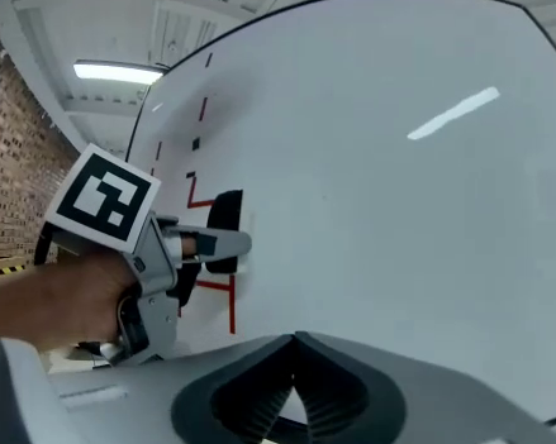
**Question:** How far is the surface at 369,108 located from the surface at 172,100? [cm] Roughly is fine.
**Answer:** 53

**Question:** The surface at 345,82 is how far from the camera? [cm] Roughly is fine.
**Answer:** 25

**Question:** How far is the surface at 369,108 from me, looking through this camera? [cm] Roughly is fine.
**Answer:** 23

**Question:** Estimate, in the real 3D scene, the distance from the surface at 257,262 to the surface at 433,158. [cm] Roughly is fine.
**Answer:** 27

**Question:** What depth does the camera see the surface at 257,262 at? [cm] Roughly is fine.
**Answer:** 27

